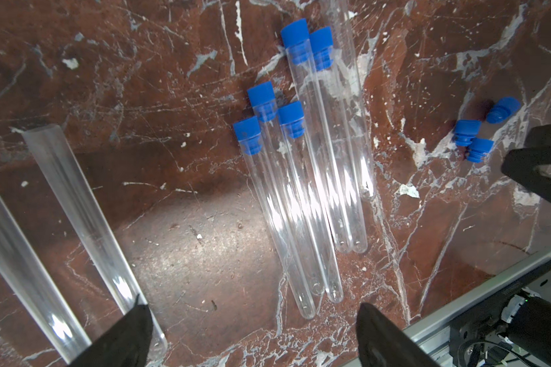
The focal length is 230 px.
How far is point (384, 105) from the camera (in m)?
0.177
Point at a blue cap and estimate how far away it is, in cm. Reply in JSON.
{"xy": [247, 128], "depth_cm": 13.4}
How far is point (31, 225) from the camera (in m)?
0.124
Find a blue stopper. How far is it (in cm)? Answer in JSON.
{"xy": [291, 112], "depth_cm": 14.2}
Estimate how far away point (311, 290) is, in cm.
18.6
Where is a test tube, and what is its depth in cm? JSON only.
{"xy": [3, 232], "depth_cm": 12.0}
